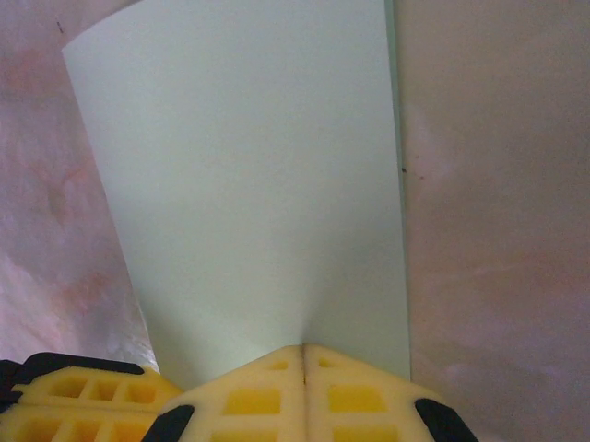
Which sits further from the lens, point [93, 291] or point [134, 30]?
Point [93, 291].
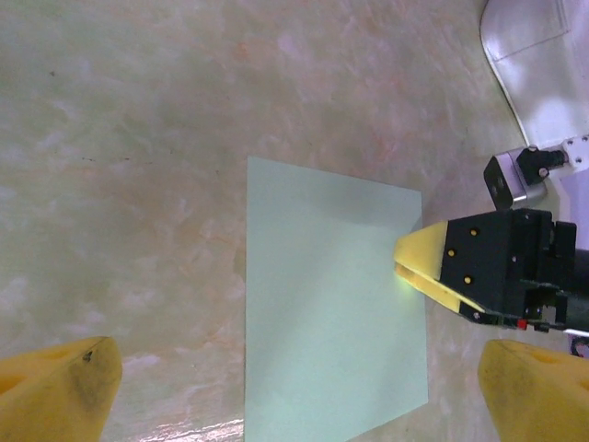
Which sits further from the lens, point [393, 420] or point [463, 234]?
Point [393, 420].
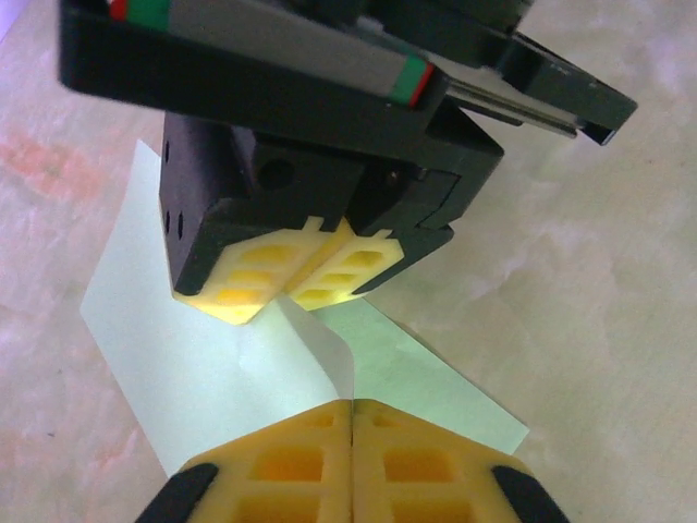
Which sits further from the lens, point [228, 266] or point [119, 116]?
Point [119, 116].
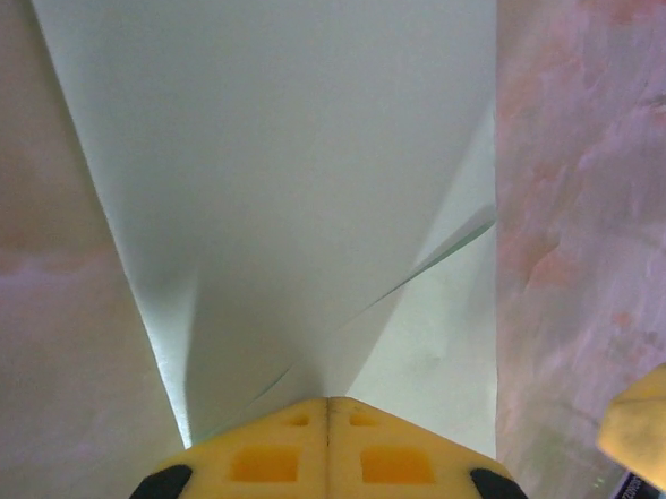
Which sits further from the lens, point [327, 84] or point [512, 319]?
Point [512, 319].
